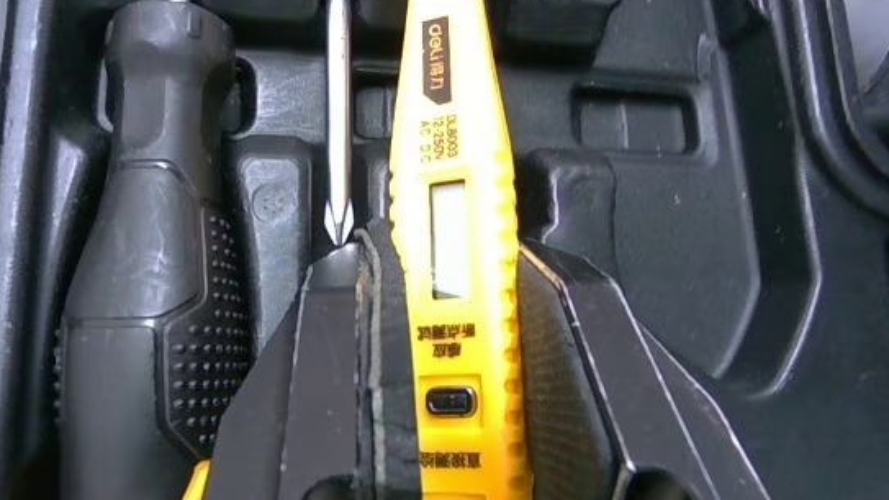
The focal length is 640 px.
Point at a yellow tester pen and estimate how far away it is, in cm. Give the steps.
Pixel: (439, 140)
Opposite edges: (394, 224), (515, 217)
Size in pixels = √((515 − 394)² + (224 − 217)²) = 121 px
True size ≈ 1.8 cm
Distance = focal length × true size / size in pixels = 640 × 1.8 / 121 = 9.5 cm
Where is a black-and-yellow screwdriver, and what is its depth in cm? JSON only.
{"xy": [153, 289], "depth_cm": 9.1}
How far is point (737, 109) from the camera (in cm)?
13.6
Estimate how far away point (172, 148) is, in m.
0.099
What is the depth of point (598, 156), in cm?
11.8
